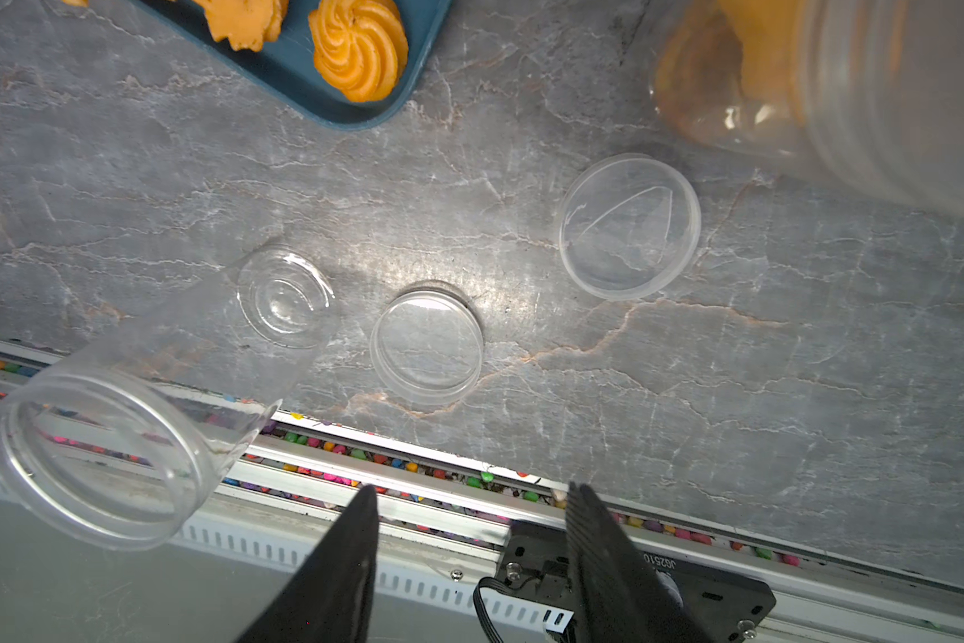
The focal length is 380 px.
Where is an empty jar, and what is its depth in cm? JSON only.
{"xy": [132, 423], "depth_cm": 11.7}
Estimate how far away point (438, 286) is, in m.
0.211
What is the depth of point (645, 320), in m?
0.208
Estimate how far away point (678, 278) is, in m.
0.197
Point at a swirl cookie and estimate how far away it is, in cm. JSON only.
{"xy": [360, 46], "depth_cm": 15.7}
